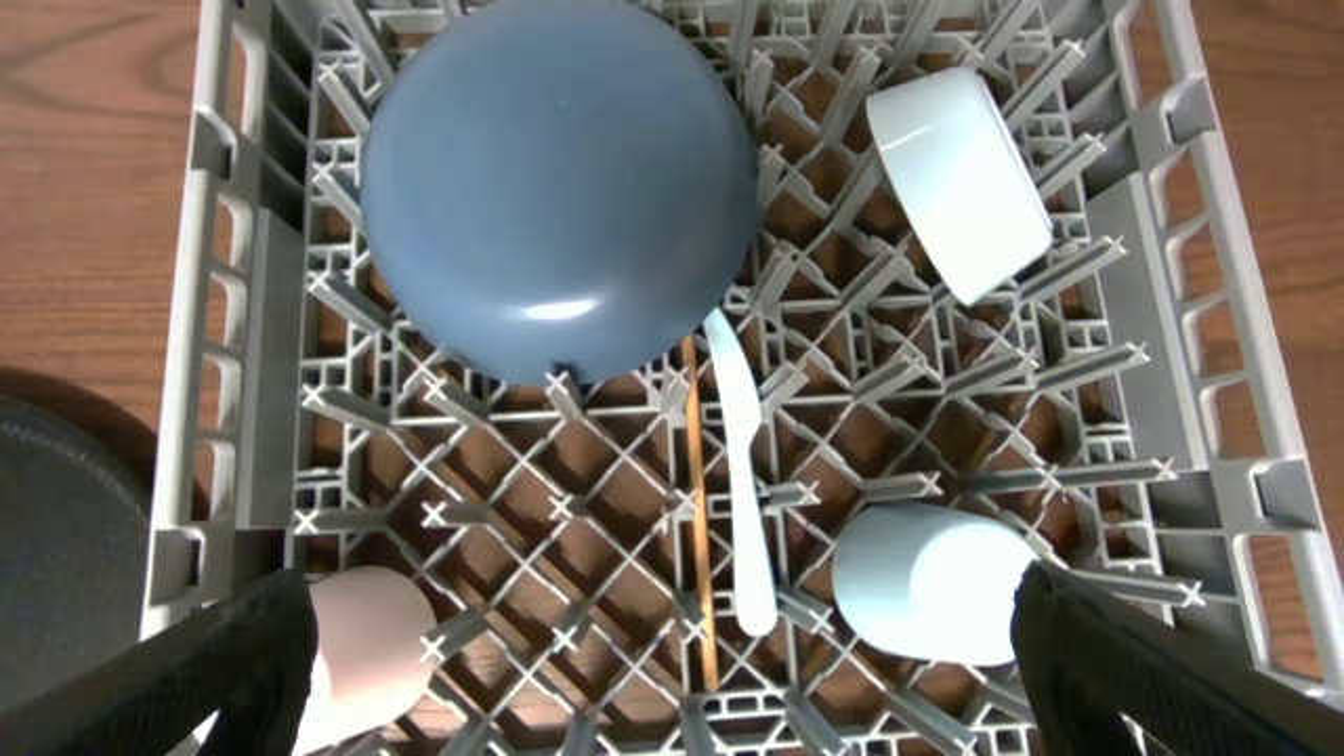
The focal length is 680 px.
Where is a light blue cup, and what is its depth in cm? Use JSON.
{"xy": [931, 584], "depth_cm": 26.8}
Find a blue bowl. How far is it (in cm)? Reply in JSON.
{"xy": [559, 190], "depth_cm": 29.8}
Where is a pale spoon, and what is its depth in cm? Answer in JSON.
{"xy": [740, 494], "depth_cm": 34.8}
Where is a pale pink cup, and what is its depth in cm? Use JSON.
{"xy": [362, 643], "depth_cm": 28.3}
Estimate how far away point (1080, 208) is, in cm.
38.9
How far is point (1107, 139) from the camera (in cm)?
38.7
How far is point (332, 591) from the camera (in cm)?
29.9
